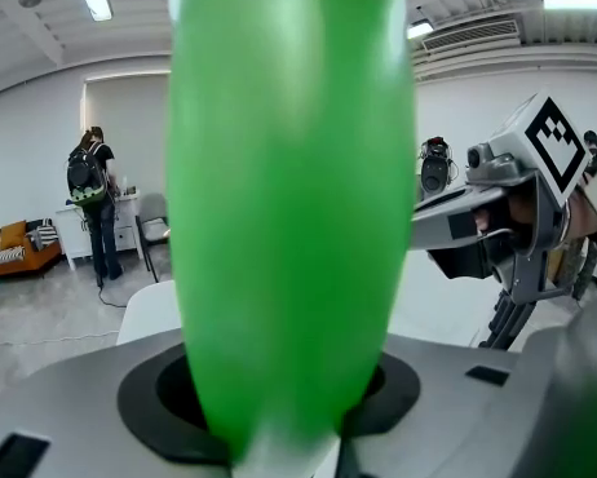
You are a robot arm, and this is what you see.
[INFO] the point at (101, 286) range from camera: 1.28 m
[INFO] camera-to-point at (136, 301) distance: 0.45 m
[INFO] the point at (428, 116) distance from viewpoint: 2.58 m
